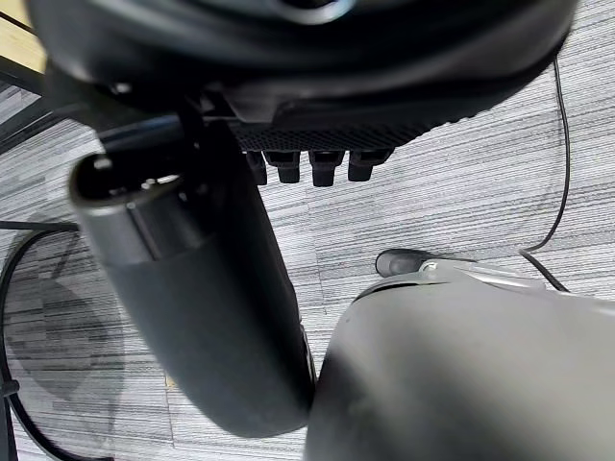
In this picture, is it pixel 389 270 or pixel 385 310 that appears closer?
pixel 385 310

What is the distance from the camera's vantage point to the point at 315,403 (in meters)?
0.088

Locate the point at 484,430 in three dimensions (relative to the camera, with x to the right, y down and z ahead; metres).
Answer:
(0.042, 0.045, 0.068)

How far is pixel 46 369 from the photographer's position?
0.976m

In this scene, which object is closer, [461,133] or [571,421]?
[571,421]

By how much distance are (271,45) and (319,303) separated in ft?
2.058

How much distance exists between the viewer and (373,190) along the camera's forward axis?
24.01 inches

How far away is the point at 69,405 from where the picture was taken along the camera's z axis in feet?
3.061

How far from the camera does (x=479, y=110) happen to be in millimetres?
62

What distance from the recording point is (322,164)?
4.74 inches

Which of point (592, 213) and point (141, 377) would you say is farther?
point (141, 377)

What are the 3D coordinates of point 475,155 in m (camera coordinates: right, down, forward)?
(0.324, -0.163, 0.556)

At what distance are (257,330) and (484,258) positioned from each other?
601mm

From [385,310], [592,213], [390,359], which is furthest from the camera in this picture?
[592,213]

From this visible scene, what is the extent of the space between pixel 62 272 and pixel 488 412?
3.908ft

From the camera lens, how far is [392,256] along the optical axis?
58.0cm

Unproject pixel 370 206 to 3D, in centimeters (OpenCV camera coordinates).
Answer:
(13.6, -7.0, 61.2)

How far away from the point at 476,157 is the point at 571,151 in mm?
152

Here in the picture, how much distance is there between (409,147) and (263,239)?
0.595 metres

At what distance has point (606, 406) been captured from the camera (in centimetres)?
6.8

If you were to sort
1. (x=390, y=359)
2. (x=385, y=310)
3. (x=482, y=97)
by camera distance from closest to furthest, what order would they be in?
(x=482, y=97), (x=390, y=359), (x=385, y=310)

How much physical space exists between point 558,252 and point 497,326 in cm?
57.4

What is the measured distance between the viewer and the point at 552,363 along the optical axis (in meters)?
0.083
